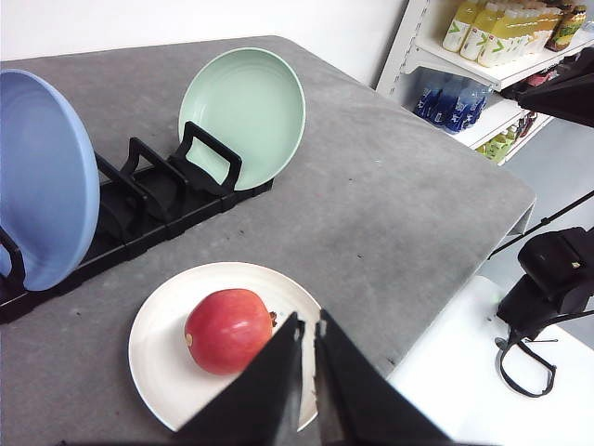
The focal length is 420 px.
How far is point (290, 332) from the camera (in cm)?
11.0
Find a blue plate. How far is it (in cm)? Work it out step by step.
Location: (48, 167)
Opposite edges: (49, 85), (49, 287)
Apparent size = 287 - 85 = 202 px
Actual size ~ 17.9 cm
Depth = focal length * actual size / apparent size = 420 * 17.9 / 202 = 37.2 cm
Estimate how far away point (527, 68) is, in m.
1.74
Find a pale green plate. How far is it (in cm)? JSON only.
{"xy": [244, 98], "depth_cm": 61.6}
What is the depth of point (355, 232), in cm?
63.2
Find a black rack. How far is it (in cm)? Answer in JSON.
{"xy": [158, 188], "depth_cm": 56.3}
